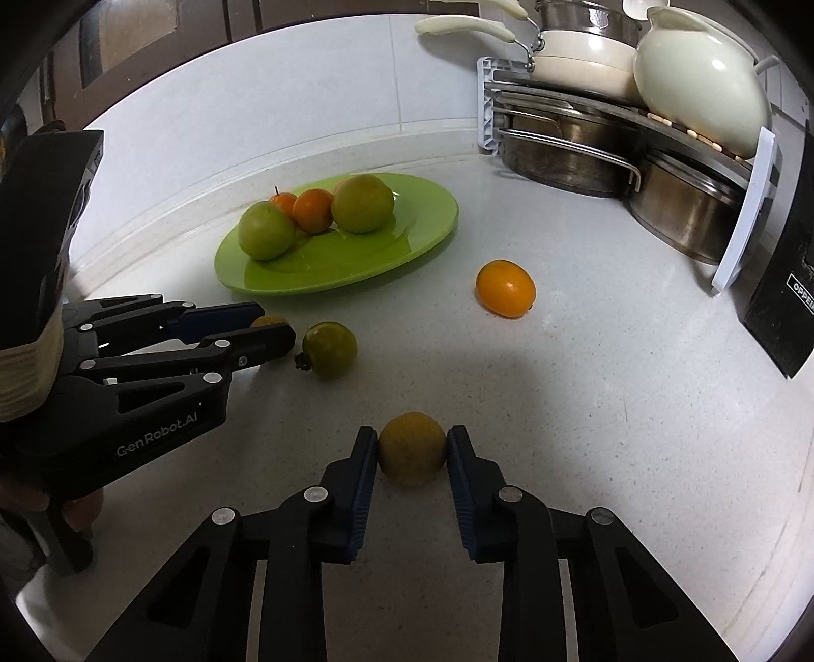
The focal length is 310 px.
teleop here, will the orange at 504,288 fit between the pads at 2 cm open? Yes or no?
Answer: no
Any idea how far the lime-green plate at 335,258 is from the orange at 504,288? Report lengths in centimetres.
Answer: Approximately 13.2 cm.
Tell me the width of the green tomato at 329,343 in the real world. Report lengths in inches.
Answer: Just about 1.1 in.
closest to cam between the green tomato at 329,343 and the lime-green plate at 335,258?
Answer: That's the green tomato.
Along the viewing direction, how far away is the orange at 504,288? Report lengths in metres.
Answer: Somewhere near 0.163 m.
